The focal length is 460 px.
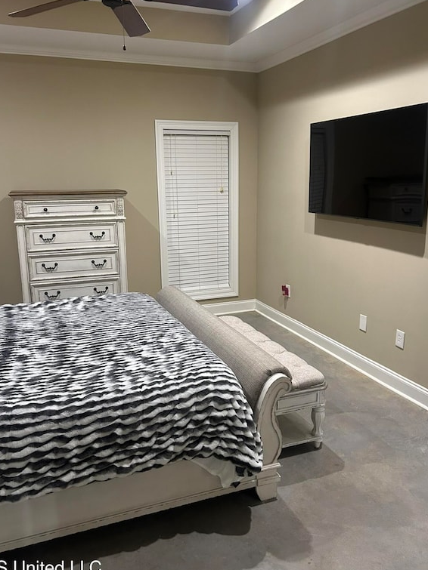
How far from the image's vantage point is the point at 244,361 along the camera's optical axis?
2.20 m

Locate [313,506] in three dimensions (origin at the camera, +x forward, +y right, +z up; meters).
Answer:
(2.19, 0.47, -1.05)

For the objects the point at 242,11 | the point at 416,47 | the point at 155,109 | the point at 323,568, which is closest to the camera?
the point at 323,568

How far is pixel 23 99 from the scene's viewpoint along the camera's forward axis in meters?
4.05

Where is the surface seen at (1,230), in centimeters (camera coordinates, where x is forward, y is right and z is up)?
(418, -195, 50)

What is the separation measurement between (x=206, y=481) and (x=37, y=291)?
2.41 metres

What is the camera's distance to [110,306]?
119 inches

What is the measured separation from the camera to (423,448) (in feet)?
8.64

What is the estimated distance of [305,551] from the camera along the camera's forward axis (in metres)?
1.93

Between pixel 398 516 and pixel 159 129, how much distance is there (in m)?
3.82

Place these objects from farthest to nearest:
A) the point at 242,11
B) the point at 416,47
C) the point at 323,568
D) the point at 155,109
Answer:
the point at 155,109 > the point at 242,11 > the point at 416,47 > the point at 323,568

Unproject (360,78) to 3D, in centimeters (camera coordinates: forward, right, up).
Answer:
(338, 109, 154)

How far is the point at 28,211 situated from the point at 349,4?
2819 mm

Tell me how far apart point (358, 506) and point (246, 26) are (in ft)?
11.6

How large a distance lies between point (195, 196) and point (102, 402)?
337cm

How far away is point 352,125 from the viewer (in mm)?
3417

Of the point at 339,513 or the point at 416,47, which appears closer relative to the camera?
the point at 339,513

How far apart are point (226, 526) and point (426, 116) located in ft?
8.35

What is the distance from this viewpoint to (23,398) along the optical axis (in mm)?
1804

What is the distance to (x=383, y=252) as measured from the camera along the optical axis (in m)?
3.32

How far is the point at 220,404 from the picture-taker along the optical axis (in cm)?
195

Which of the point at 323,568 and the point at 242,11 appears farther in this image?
the point at 242,11

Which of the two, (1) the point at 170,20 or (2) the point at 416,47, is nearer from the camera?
(2) the point at 416,47
